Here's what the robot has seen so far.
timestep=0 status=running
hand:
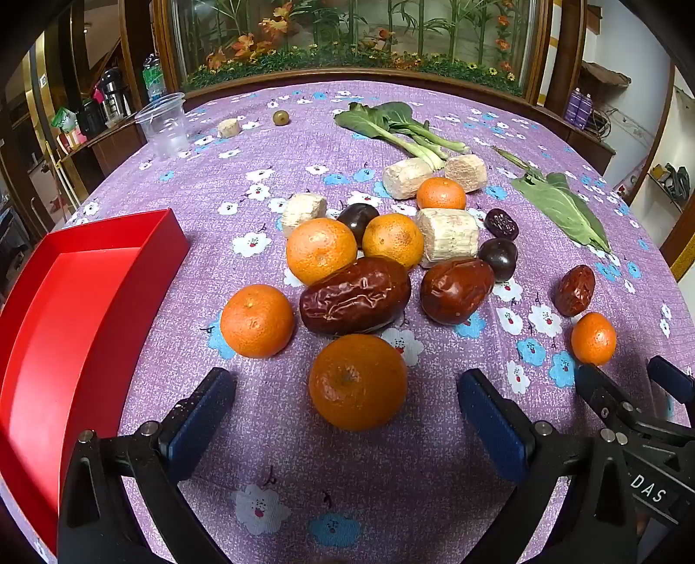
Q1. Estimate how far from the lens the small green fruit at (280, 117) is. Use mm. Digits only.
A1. 298

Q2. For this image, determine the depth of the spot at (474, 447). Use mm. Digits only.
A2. 91

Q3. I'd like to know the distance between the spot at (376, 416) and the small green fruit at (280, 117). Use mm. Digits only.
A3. 367

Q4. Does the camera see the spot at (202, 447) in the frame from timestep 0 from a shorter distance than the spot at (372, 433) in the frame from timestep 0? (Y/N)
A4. Y

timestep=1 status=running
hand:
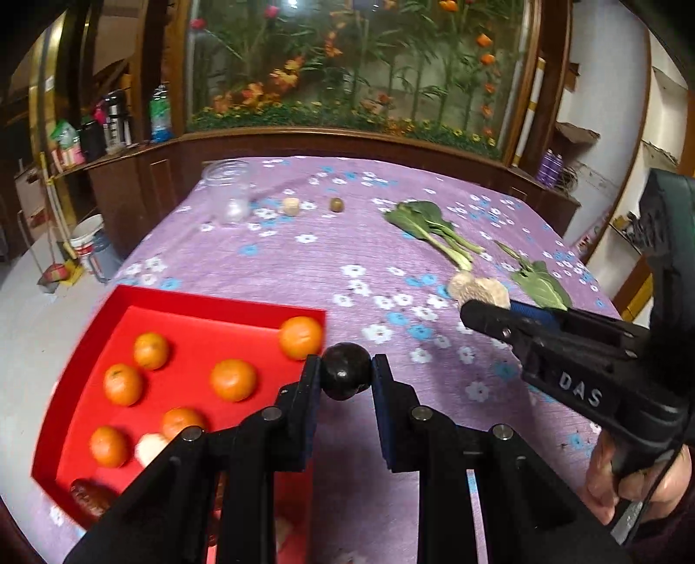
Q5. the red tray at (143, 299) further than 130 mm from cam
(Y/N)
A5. Y

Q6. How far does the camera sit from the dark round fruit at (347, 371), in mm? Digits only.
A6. 112

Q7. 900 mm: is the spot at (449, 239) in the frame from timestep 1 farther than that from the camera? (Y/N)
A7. N

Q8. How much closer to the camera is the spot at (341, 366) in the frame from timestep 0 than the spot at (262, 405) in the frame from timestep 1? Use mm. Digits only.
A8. 97

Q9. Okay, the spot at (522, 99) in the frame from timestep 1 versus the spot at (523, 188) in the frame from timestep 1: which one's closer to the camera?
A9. spot at (522, 99) in the frame from timestep 1

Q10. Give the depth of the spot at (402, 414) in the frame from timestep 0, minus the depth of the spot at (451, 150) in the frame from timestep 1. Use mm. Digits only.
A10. -1058

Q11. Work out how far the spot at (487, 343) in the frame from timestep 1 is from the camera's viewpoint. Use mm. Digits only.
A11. 255

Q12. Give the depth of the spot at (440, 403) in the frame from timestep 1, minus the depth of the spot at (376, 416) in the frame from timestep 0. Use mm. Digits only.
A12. 119

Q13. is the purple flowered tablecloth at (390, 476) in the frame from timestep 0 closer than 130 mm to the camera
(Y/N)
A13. Y

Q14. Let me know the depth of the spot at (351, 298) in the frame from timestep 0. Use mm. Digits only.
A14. 110

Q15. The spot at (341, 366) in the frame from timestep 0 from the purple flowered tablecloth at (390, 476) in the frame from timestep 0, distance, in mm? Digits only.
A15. 52

